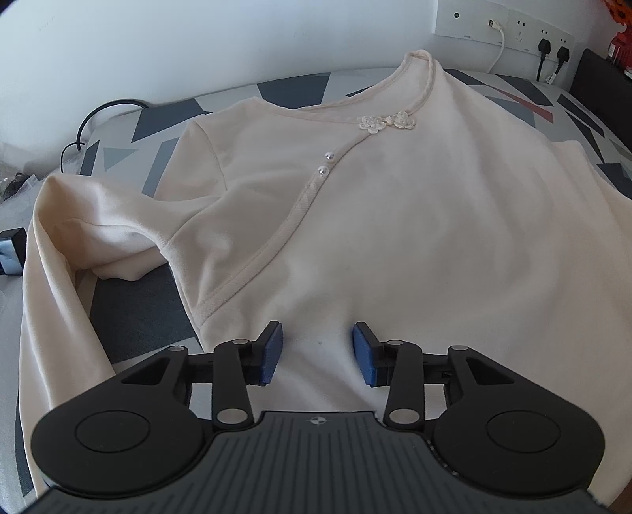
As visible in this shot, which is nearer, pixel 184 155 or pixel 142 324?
pixel 142 324

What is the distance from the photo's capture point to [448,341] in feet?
0.508

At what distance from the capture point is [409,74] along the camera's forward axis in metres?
0.288

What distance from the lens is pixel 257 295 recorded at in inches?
6.73

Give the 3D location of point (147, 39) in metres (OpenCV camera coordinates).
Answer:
(-0.236, -0.306, 0.270)

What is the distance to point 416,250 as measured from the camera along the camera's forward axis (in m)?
0.189

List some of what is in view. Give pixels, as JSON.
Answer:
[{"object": "black cable", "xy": [89, 116]}]

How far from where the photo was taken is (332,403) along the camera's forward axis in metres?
0.138

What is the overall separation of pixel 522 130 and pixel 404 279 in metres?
0.257

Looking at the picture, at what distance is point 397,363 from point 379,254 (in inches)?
4.27

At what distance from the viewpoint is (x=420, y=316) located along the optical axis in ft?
0.540

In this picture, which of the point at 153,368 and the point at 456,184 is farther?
the point at 456,184

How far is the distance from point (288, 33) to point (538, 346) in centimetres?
45.8

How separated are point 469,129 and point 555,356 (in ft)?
0.752

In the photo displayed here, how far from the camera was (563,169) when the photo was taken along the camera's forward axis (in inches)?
9.15

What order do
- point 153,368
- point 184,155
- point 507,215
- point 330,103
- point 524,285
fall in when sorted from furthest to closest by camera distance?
point 330,103, point 184,155, point 507,215, point 524,285, point 153,368

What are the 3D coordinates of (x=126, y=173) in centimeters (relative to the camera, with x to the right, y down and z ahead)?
(-22.3, -10.1, 28.2)

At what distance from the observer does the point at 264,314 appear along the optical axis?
16.6 cm
